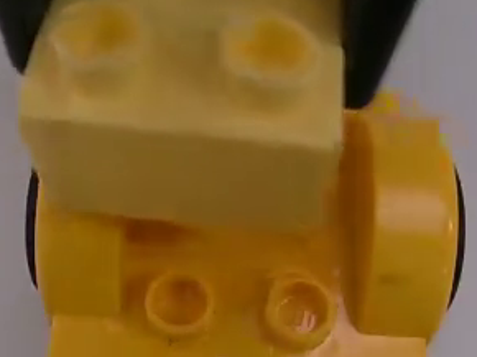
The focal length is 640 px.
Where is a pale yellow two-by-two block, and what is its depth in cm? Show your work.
Position in the image: (188, 68)
Opposite edges: (34, 48), (342, 77)
Span in pixels = sqrt((342 - 34)^2 + (77 - 48)^2) = 309 px
Actual span ≈ 3.2 cm
Depth = focal length * actual span / span in pixels = 640 * 3.2 / 309 = 6.6 cm
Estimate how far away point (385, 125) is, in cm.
9.0
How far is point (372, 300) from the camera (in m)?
0.09
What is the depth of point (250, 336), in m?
0.09
